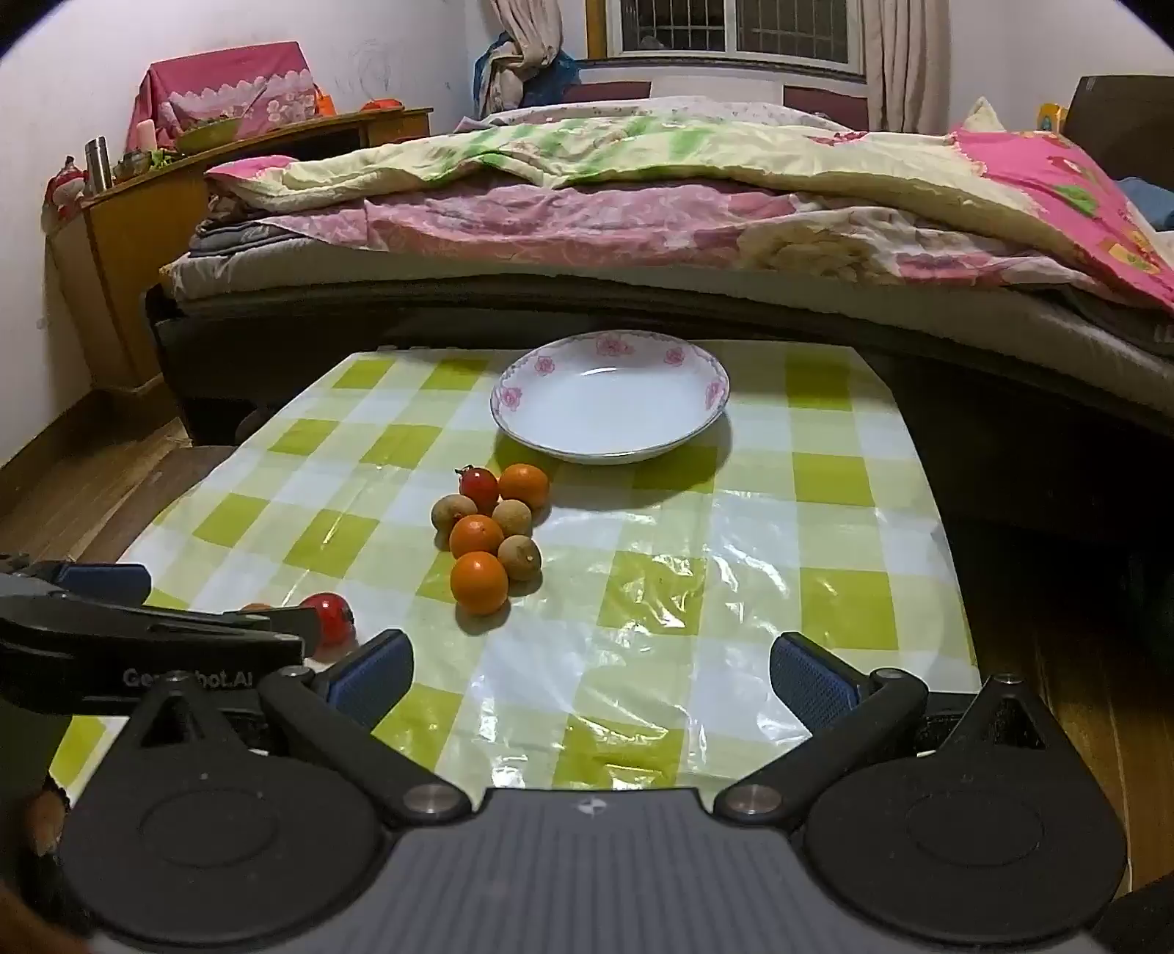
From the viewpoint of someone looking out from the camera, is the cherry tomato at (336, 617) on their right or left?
left
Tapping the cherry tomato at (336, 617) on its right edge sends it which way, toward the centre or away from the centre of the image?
away from the centre
